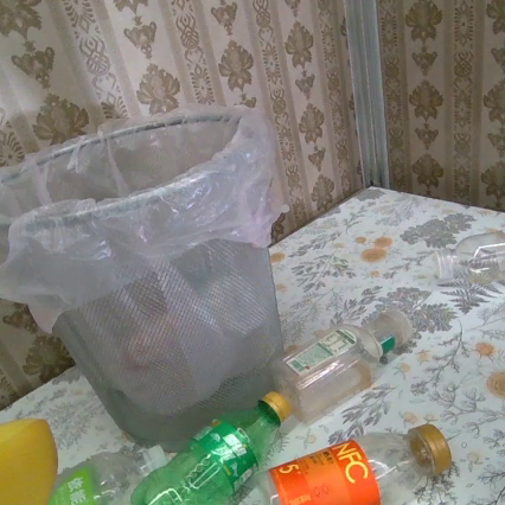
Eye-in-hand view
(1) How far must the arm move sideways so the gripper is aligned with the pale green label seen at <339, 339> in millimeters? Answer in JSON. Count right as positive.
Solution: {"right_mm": 65}
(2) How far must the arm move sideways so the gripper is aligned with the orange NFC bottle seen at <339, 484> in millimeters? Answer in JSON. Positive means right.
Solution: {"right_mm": 47}
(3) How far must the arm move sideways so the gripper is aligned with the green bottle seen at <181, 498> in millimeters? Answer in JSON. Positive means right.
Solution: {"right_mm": -79}
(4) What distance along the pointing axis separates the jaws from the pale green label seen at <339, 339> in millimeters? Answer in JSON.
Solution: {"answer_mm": 333}
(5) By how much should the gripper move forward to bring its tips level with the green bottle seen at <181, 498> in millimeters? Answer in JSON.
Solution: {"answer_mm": 188}
